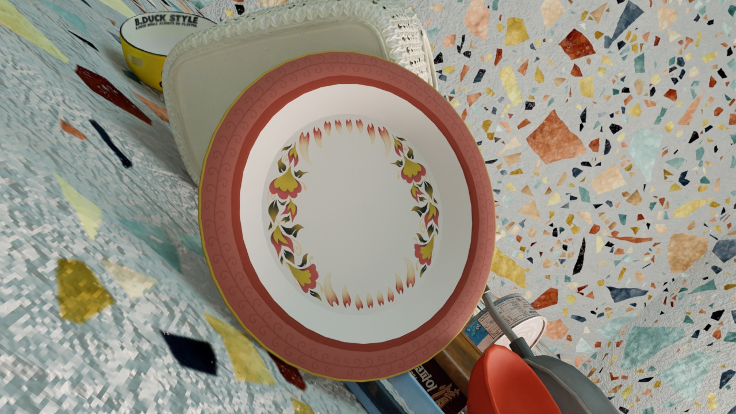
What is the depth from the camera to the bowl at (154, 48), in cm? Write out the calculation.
Opposite edges: (201, 16), (146, 85)
True span across the view: about 10.2 cm
Span in pixels = sqrt((201 - 146)^2 + (85 - 16)^2) = 88 px
Focal length: about 530 px
Distance from the camera = focal length * true span / span in pixels = 530 * 10.2 / 88 = 61.4 cm
